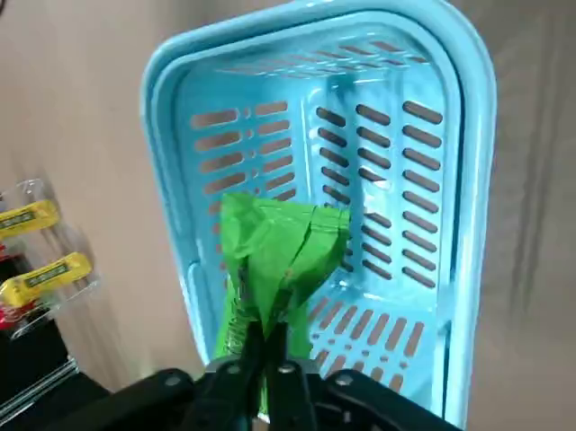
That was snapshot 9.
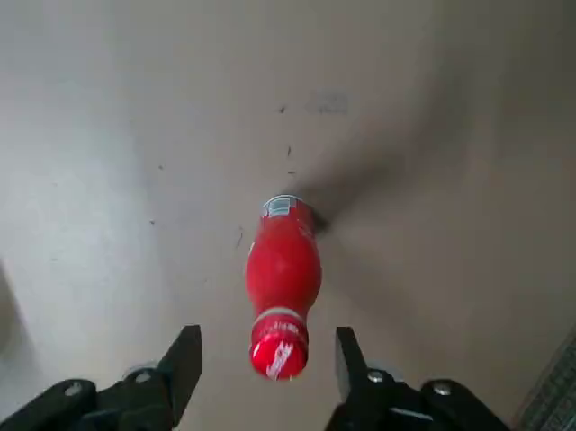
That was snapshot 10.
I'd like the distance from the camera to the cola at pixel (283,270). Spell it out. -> nineteen centimetres
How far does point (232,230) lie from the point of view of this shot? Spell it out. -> thirty-three centimetres
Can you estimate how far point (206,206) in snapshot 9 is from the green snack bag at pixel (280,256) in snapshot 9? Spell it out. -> eighteen centimetres
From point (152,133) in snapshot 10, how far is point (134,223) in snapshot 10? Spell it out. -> nine centimetres
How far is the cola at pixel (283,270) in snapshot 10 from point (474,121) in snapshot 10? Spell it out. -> twenty-two centimetres
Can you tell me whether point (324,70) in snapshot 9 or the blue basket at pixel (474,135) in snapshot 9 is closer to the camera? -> the blue basket at pixel (474,135) in snapshot 9
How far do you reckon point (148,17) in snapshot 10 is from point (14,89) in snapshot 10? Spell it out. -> thirteen centimetres
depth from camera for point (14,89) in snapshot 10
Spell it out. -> twenty-nine centimetres
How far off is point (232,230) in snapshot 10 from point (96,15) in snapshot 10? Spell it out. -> twenty-one centimetres
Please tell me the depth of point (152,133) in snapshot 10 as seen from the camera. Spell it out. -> thirty centimetres
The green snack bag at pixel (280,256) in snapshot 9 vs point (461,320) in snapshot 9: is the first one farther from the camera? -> no
